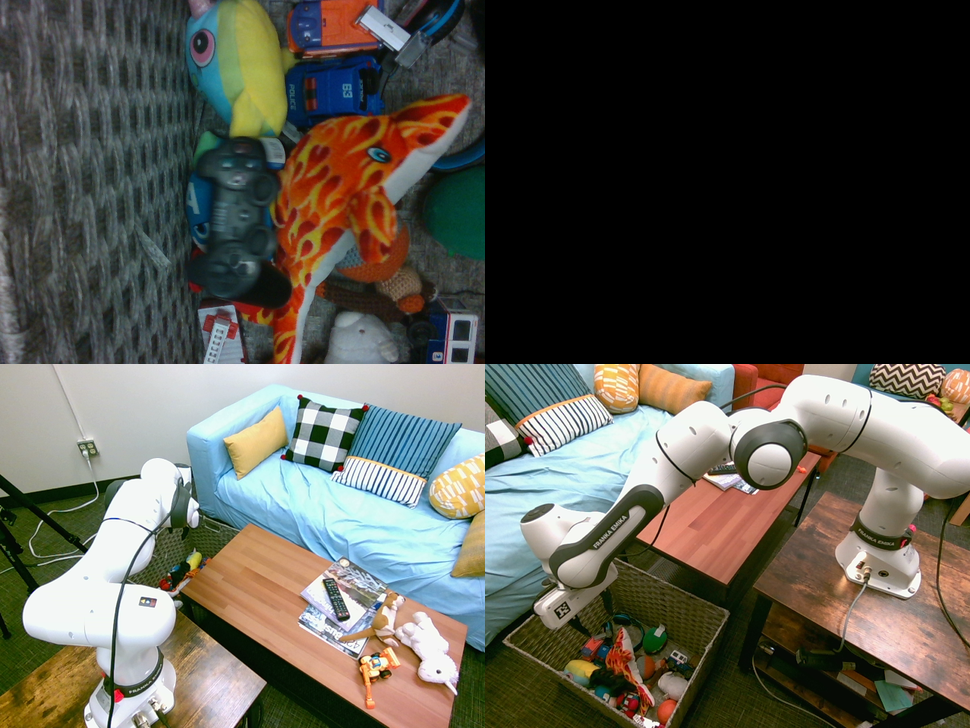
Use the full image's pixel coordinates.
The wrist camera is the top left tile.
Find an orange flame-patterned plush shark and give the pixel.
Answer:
(347,209)

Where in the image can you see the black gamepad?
(237, 225)

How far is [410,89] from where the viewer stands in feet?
0.851

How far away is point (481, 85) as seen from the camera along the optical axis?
0.257 metres

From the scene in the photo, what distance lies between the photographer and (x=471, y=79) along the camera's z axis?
256 millimetres

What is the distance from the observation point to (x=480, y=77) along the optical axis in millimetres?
256
